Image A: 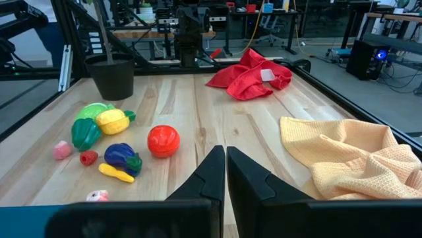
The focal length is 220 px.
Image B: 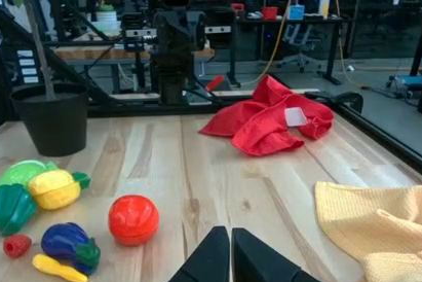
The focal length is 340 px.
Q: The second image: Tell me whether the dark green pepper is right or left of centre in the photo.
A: left
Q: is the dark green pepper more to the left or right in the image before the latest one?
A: left
